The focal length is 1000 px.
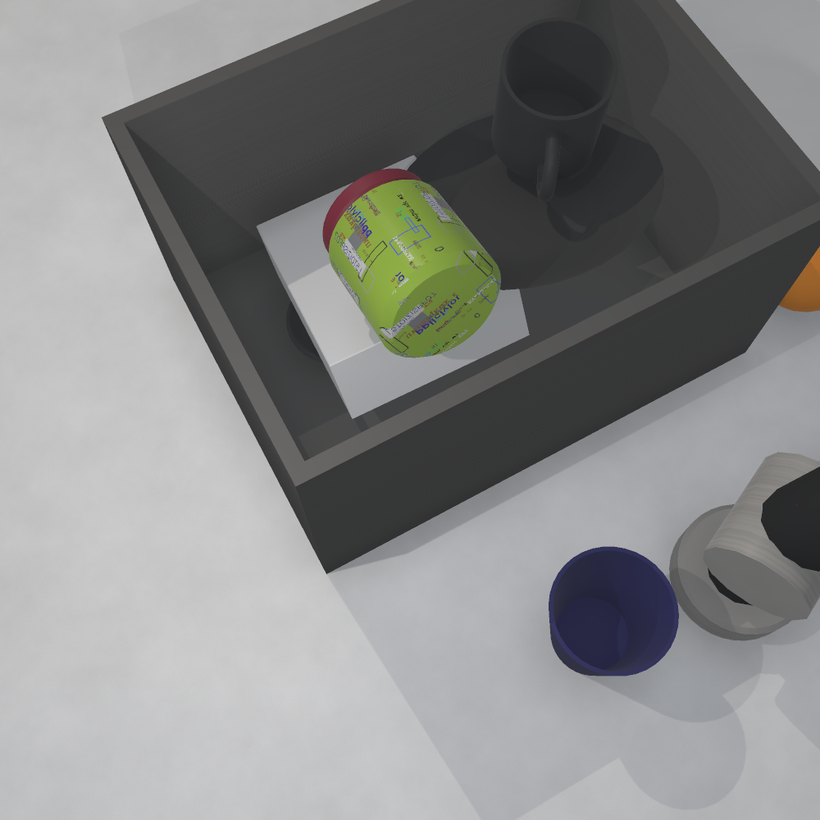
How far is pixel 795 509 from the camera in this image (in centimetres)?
59.6

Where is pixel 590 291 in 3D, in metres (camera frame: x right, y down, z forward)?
(0.158, -0.103, 0.876)

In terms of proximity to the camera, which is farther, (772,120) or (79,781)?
(79,781)

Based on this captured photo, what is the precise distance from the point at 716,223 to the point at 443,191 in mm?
215

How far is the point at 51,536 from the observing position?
2.616 ft

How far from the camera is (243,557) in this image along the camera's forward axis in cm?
79.0

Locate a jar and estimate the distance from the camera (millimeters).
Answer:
(410, 263), 607 millimeters

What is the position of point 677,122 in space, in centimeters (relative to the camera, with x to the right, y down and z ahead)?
(20.5, -22.0, 76.8)

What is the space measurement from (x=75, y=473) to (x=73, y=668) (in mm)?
156

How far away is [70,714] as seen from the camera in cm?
74.6

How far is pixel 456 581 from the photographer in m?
0.782

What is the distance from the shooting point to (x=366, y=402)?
2.404 feet

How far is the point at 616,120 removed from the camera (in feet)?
2.521

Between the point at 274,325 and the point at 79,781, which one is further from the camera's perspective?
the point at 274,325

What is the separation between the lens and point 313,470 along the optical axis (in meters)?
0.585

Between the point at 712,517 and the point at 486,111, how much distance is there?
40.0 cm

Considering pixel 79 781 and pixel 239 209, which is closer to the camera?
pixel 79 781

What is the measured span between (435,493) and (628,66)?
14.59 inches
